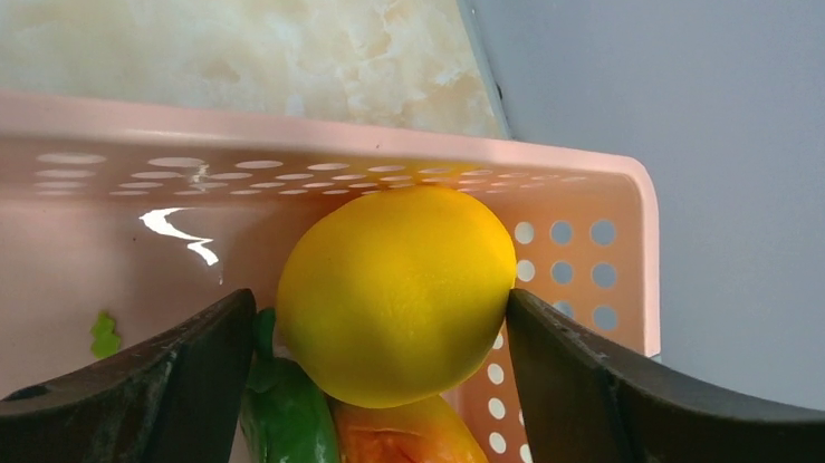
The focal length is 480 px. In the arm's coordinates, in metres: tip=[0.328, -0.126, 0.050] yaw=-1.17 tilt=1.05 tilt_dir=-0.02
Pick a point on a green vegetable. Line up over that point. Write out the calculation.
Green vegetable: pixel (294, 430)
Going straight down, the gripper lands at: (380, 298)
Gap right in the image ≈ -0.025 m
Gap up in the image ≈ -0.037 m
Image right, in the arm's axes = (cos(yaw), sin(yaw)) = (cos(-1.17), sin(-1.17)) = (0.390, -0.921)
Image up, in the arm's axes = (-sin(yaw), cos(yaw)) = (0.921, 0.390)
Move = gap right × image right + gap up × image up = -0.025 × (0.390, -0.921) + (-0.037) × (0.921, 0.390) = (-0.044, 0.009) m
Target = tip + move = (0.328, -0.126) + (-0.044, 0.009) = (0.284, -0.117) m
Distance to move = √((-0.044)² + 0.009²) = 0.045 m
Lined up to begin with (within 0.02 m)? 0.045 ≥ 0.02, so no
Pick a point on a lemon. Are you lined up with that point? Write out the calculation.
Lemon: pixel (397, 293)
Going straight down, the gripper lands at: (380, 298)
Gap right in the image ≈ -0.011 m (measured in the arm's xy plane; from this camera angle, the point appears right of the landing spot)
Gap up in the image ≈ 0.004 m
Image right, in the arm's axes = (cos(yaw), sin(yaw)) = (cos(-1.17), sin(-1.17)) = (0.390, -0.921)
Image up, in the arm's axes = (-sin(yaw), cos(yaw)) = (0.921, 0.390)
Move = gap right × image right + gap up × image up = -0.011 × (0.390, -0.921) + 0.004 × (0.921, 0.390) = (-0.001, 0.012) m
Target = tip + move = (0.328, -0.126) + (-0.001, 0.012) = (0.327, -0.114) m
Distance to move = √((-0.001)² + 0.012²) = 0.012 m
Lined up (within 0.02 m)? 0.012 < 0.02, so yes
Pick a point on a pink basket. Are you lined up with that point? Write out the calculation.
Pink basket: pixel (54, 240)
Going straight down, the gripper lands at: (380, 298)
Gap right in the image ≈ -0.083 m
Gap up in the image ≈ 0.017 m
Image right, in the arm's axes = (cos(yaw), sin(yaw)) = (cos(-1.17), sin(-1.17)) = (0.390, -0.921)
Image up, in the arm's axes = (-sin(yaw), cos(yaw)) = (0.921, 0.390)
Move = gap right × image right + gap up × image up = -0.083 × (0.390, -0.921) + 0.017 × (0.921, 0.390) = (-0.017, 0.083) m
Target = tip + move = (0.328, -0.126) + (-0.017, 0.083) = (0.311, -0.043) m
Distance to move = √((-0.017)² + 0.083²) = 0.085 m
Lined up (within 0.02 m)? 0.085 ≥ 0.02, so no
